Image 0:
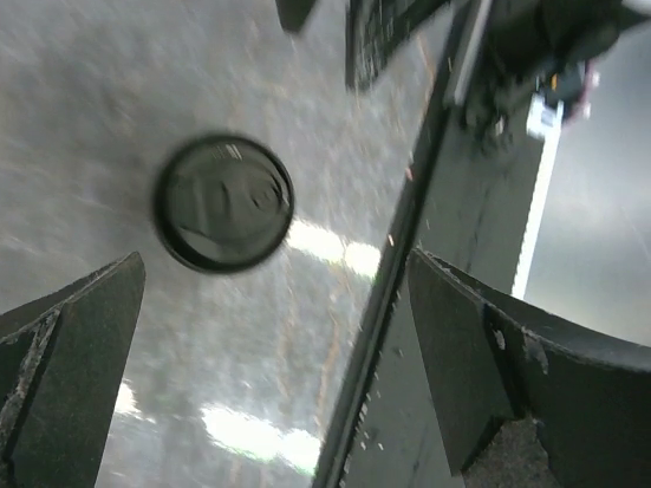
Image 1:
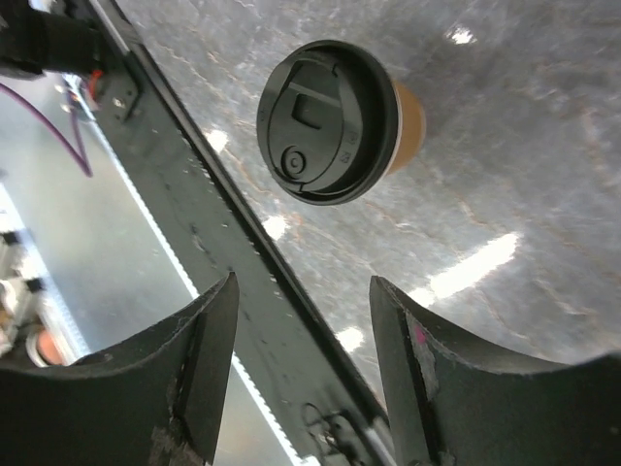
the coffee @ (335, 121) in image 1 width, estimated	81 millimetres
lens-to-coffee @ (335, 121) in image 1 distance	192 millimetres
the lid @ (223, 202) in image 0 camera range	271 millimetres
